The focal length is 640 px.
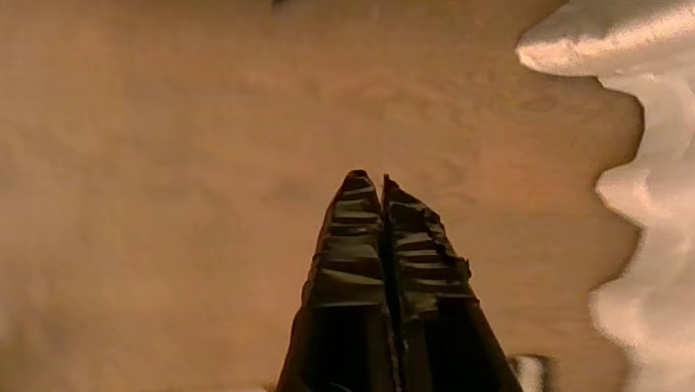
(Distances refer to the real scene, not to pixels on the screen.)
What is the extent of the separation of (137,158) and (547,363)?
1.899 ft

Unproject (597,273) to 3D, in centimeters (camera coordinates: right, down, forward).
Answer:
(34.7, 10.9, 89.7)

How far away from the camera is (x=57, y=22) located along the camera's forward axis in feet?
2.11

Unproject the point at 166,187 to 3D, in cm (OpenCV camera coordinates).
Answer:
(-19.3, -0.9, 67.4)

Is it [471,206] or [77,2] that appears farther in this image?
[471,206]

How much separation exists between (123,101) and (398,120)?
323 millimetres

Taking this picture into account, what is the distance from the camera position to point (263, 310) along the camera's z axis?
2.310 feet

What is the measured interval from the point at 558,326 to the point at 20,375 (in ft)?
2.15

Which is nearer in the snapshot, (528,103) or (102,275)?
(102,275)

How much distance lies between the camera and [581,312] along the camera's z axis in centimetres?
87.6

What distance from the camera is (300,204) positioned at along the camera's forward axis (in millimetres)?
735

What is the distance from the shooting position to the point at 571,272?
0.88 m

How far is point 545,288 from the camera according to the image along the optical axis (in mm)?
858

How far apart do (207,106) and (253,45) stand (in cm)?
9.0

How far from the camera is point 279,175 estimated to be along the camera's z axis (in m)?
0.73

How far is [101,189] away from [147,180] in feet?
0.15

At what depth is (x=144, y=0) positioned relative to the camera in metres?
0.68

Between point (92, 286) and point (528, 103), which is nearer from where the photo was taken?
point (92, 286)

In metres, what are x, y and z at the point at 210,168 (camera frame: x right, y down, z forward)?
(-0.149, -0.029, 0.696)

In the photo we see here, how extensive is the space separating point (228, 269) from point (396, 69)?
1.049ft

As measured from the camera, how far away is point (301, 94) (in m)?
0.75
